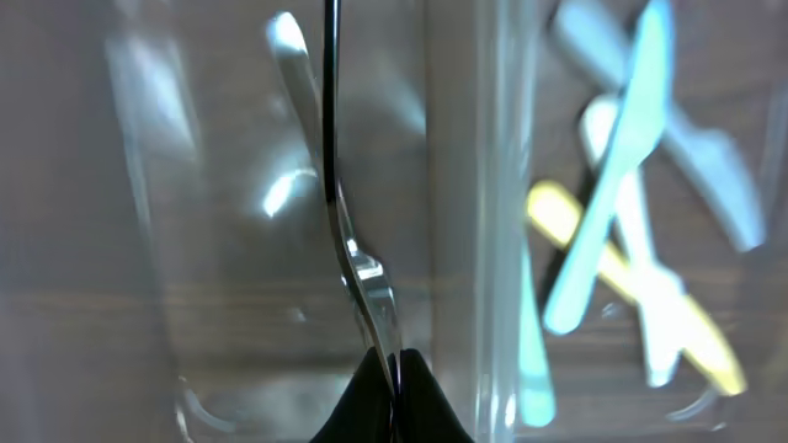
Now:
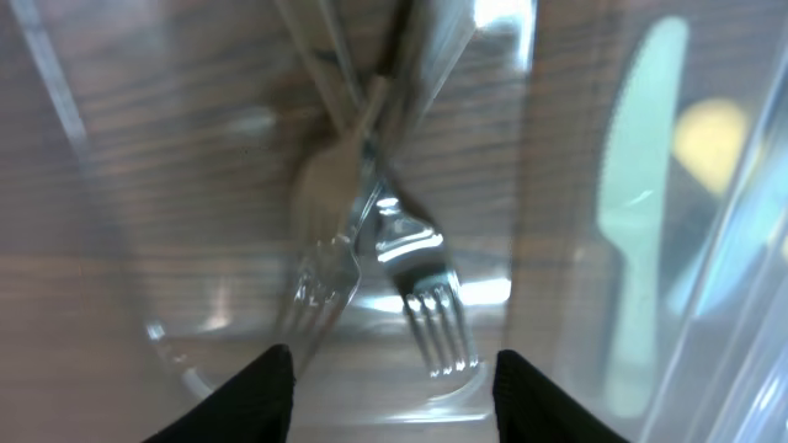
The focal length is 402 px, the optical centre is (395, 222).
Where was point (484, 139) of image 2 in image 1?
[406, 208]
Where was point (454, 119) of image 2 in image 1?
[387, 196]
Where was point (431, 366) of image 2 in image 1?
hidden
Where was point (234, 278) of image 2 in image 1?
[234, 309]
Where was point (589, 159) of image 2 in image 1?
[474, 220]
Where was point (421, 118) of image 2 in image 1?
[366, 195]
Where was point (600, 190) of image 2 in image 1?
[484, 241]
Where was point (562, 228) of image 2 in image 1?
[464, 268]
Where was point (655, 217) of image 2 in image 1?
[525, 260]
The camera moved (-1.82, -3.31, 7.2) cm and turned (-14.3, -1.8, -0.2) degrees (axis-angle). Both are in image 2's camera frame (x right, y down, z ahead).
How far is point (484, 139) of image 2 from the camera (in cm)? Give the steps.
Same point in image 1: (406, 208)
Lens distortion: small
Corrected for the turn = (406, 208) rotated by (14.3, 1.8, 0.2) degrees = (420, 104)
Shift in x = 420 − 484 = -64 px
Pixels from centre = 420 − 395 = 25 px
Depth = (focal length × move right − pixels from centre × move ahead) / shift = (402 × (-1.82) − 25 × 7.2) / (-64) = (-731.64 − 180) / (-64) = -911.64 / (-64) = 14.2 cm
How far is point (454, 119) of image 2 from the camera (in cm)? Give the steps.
Same point in image 1: (387, 196)
Lens distortion: small
Corrected for the turn = (387, 196) rotated by (14.3, 1.8, 0.2) degrees = (400, 91)
Shift in x = 400 − 454 = -54 px
Pixels from centre = 400 − 395 = 5 px
Depth = (focal length × move right − pixels from centre × move ahead) / shift = (402 × (-1.82) − 5 × 7.2) / (-54) = (-731.64 − 36) / (-54) = -767.64 / (-54) = 14.2 cm
